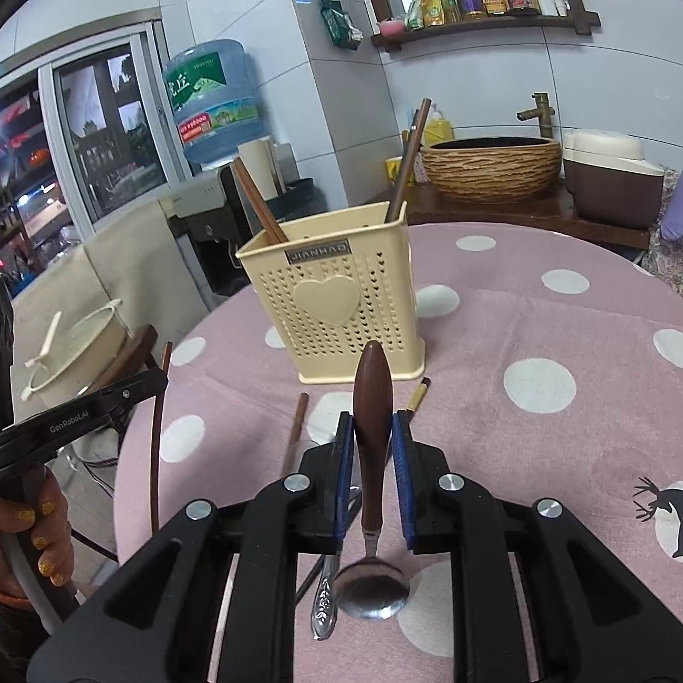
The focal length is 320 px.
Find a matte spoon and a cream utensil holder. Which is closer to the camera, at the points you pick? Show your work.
Matte spoon: at (370, 589), depth ≈ 8.8 cm
Cream utensil holder: at (334, 290), depth ≈ 25.7 cm
Comparison: 8.8 < 25.7
Answer: matte spoon
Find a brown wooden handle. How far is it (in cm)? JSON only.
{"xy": [372, 382], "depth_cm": 12.1}
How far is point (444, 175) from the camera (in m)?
0.688
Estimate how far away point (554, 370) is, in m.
0.271
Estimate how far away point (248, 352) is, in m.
0.410
